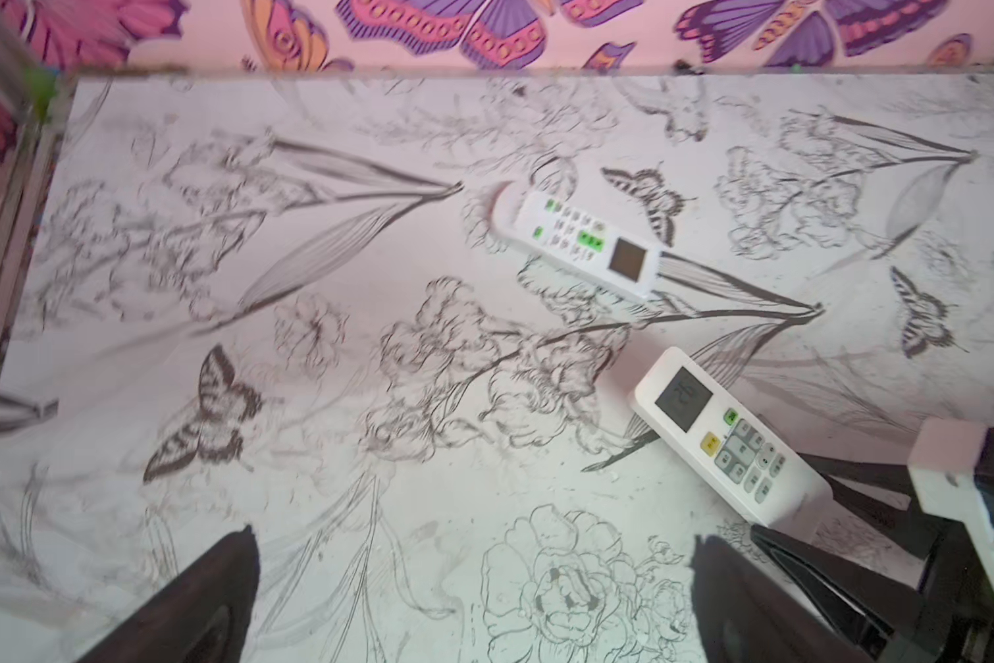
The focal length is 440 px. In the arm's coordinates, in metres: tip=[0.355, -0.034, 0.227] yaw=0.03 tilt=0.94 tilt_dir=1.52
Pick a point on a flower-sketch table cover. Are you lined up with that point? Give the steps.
Flower-sketch table cover: at (305, 362)
Spot straight below the gripper: (430, 556)
Gap right in the image ≈ -0.096 m
Gap up in the image ≈ 0.120 m
Image right, in the arm's axes = (cos(yaw), sin(yaw)) = (cos(0.03), sin(0.03)) = (1.000, 0.030)
Image up, in the arm's axes = (-sin(yaw), cos(yaw)) = (-0.030, 1.000)
Move = gap right × image right + gap up × image up = -0.096 × (1.000, 0.030) + 0.120 × (-0.030, 1.000) = (-0.100, 0.117) m
Target = tip + move = (0.355, -0.034) + (-0.100, 0.117) = (0.255, 0.083) m
Length of the move = √((-0.100)² + 0.117²) = 0.154 m
Lined up (within 0.02 m)? 0.154 ≥ 0.02, so no
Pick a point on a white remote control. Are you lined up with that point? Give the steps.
White remote control: at (765, 480)
Spot straight below the gripper: (430, 556)
Gap right in the image ≈ 0.208 m
Gap up in the image ≈ 0.038 m
Image right, in the arm's axes = (cos(yaw), sin(yaw)) = (cos(0.03), sin(0.03)) = (1.000, 0.030)
Image up, in the arm's axes = (-sin(yaw), cos(yaw)) = (-0.030, 1.000)
Move = gap right × image right + gap up × image up = 0.208 × (1.000, 0.030) + 0.038 × (-0.030, 1.000) = (0.207, 0.044) m
Target = tip + move = (0.355, -0.034) + (0.207, 0.044) = (0.562, 0.010) m
Length of the move = √(0.207² + 0.044²) = 0.212 m
Lined up (within 0.02 m)? 0.212 ≥ 0.02, so no
